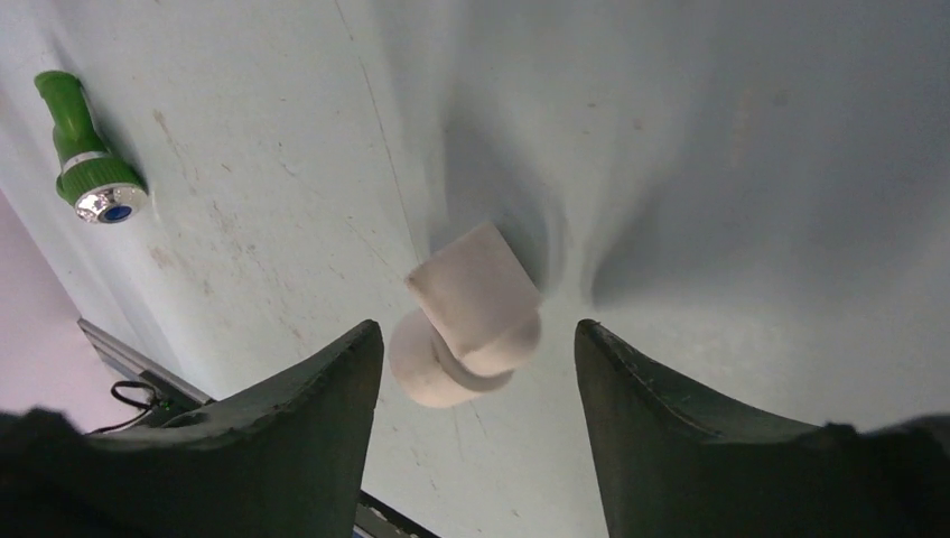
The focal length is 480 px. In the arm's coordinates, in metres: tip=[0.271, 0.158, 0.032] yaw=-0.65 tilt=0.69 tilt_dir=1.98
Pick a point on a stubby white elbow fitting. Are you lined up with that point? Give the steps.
Stubby white elbow fitting: at (473, 290)
Where the gripper would land, going straight down: (476, 327)
Error right in the image ≈ -0.001 m
Error up in the image ≈ 0.013 m
Image right, in the arm's axes = (cos(yaw), sin(yaw)) = (cos(-0.65), sin(-0.65)) = (0.796, -0.605)
Image up, in the arm's axes = (-sin(yaw), cos(yaw)) = (0.605, 0.796)
Move = error right · image right + error up · image up = -0.001 · (0.796, -0.605) + 0.013 · (0.605, 0.796) = (0.007, 0.011) m
New position = tip + move = (0.271, 0.158) + (0.007, 0.011) = (0.278, 0.169) m
Distance to move = √(0.007² + 0.011²) = 0.013 m
Lined up (within 0.02 m)? 0.013 < 0.02, so yes
